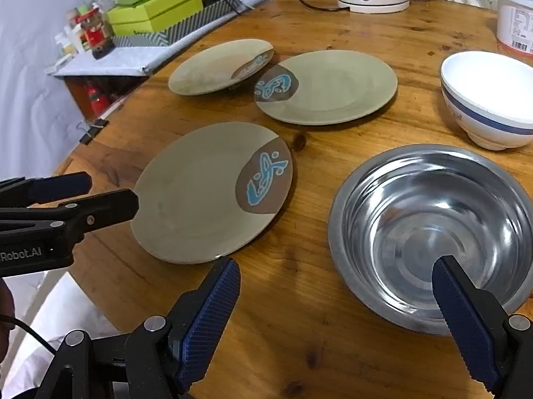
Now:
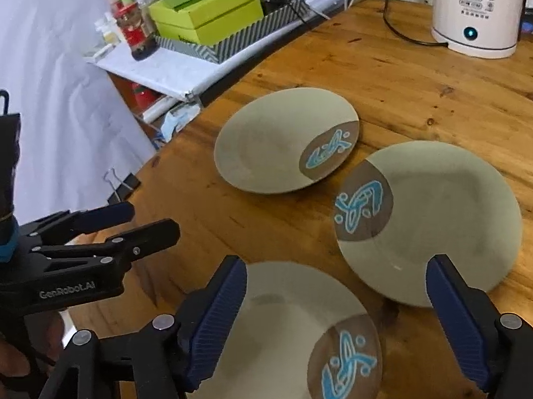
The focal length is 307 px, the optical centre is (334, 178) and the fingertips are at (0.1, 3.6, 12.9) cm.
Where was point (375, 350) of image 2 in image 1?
[286, 157]
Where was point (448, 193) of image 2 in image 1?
[341, 75]
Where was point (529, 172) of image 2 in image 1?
[409, 64]
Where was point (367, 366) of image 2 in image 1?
[281, 168]
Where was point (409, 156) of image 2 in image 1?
[311, 59]
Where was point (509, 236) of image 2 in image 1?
[390, 90]
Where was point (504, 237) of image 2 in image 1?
[386, 91]
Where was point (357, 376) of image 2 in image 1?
[274, 177]
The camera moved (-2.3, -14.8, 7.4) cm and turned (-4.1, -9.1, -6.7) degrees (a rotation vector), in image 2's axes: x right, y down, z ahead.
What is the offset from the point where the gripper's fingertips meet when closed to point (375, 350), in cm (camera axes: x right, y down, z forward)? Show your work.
Match in image 1: (286, 157)
Lens distortion: too large to triangulate
Depth ≈ 17.4 cm
Right of the camera ≈ 2.7 cm
Down from the camera ≈ 11.1 cm
From the fingertips = (right, down, depth) − fingertips = (2.7, 11.1, 17.4) − (0.1, 3.6, 12.9) = (2.6, 7.5, 4.5) cm
Between the fingers? no
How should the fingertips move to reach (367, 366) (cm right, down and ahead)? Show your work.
Match in image 1: (281, 168)
Lens distortion: too large to triangulate
Depth ≈ 16.9 cm
Right of the camera ≈ 2.1 cm
Down from the camera ≈ 12.1 cm
From the fingertips = (right, down, depth) − fingertips = (2.1, 12.1, 16.9) − (0.1, 3.6, 12.9) = (2.0, 8.5, 4.0) cm
Between the fingers? no
